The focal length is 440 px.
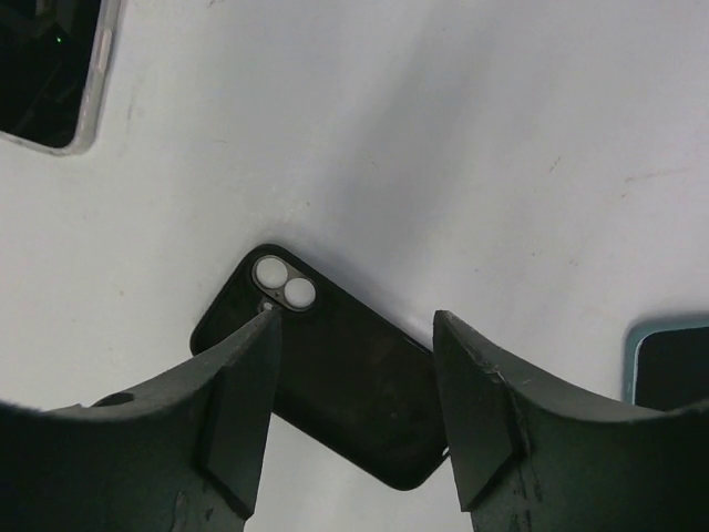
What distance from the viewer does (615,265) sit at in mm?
224

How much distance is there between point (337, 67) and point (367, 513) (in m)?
0.250

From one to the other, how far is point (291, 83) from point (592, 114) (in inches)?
5.71

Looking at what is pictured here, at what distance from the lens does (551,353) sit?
23.5cm

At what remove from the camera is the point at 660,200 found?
0.710ft

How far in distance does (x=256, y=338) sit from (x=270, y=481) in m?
0.178

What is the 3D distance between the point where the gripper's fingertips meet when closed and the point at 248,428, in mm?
55

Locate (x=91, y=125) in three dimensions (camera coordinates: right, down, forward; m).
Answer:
(-0.128, -0.068, 0.205)

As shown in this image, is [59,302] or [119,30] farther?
[59,302]

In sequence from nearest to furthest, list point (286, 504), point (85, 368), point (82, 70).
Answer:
1. point (82, 70)
2. point (85, 368)
3. point (286, 504)

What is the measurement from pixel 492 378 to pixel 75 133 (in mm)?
214

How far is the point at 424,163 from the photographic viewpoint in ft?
0.697

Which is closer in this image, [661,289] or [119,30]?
[119,30]

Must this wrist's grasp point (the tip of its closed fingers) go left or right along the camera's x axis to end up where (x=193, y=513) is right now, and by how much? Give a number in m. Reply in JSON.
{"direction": "left", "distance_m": 0.028}

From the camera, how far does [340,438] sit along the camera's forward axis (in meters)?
0.242

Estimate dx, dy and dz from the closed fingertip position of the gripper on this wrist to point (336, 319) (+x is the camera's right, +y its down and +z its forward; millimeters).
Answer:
(-11, 10, 77)

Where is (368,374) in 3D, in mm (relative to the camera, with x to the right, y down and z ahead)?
(5, 56, 233)

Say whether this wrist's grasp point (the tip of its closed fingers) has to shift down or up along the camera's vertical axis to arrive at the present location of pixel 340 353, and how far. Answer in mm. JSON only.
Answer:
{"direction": "down", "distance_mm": 28}

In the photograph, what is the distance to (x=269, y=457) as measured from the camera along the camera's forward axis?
0.820ft

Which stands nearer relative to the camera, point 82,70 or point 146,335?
point 82,70

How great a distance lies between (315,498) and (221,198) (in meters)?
0.182

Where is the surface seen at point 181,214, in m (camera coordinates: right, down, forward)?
(-0.090, -0.028, 0.218)

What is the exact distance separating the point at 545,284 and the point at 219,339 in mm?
174

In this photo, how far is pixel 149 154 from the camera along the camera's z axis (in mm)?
212

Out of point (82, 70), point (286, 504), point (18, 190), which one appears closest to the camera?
point (82, 70)

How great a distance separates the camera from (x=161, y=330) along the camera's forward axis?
23.2 cm

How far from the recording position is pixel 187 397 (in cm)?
7.6
